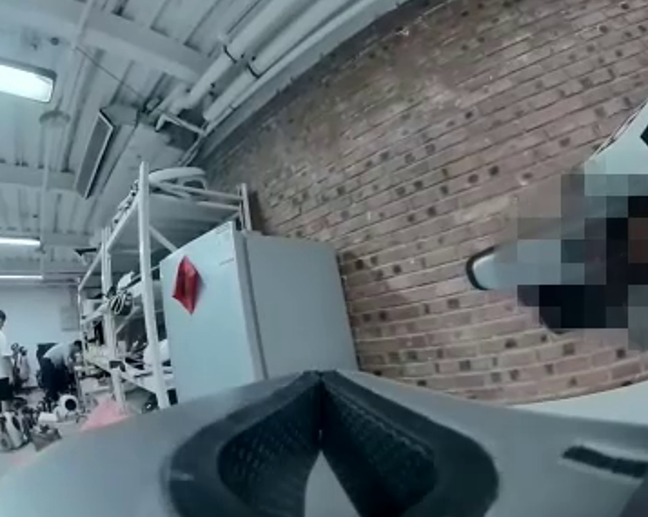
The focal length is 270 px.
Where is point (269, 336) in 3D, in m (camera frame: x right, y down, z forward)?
(-0.158, 0.231, 0.783)

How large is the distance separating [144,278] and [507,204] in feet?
4.653

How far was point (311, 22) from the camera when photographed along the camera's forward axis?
3.471ft

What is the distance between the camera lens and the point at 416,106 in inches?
40.49

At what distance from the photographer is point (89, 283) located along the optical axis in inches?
107.97

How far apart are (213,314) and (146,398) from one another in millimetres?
1396

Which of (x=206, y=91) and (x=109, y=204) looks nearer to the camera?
(x=206, y=91)

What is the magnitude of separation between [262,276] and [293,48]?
3.952 feet

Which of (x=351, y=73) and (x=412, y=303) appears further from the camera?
(x=351, y=73)

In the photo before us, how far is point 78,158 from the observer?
6.624 ft

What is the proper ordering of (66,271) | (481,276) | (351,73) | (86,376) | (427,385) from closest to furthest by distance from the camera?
(481,276)
(427,385)
(351,73)
(86,376)
(66,271)

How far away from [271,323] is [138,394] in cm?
165.6

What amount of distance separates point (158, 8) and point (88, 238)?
4099mm

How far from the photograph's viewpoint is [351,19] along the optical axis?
1.126 m

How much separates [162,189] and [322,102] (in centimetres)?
94.3

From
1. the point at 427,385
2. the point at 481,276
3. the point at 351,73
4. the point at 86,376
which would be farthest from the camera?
the point at 86,376

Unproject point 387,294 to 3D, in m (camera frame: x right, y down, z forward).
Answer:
(0.264, 0.153, 1.129)

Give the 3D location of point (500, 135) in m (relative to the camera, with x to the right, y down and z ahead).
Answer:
(0.646, -0.439, 0.847)

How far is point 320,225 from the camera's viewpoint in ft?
4.383

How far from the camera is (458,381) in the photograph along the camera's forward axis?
3.123 ft

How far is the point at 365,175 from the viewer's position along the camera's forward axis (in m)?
1.185

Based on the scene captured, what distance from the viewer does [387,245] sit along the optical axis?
1.129 m

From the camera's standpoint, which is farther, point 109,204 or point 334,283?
point 109,204
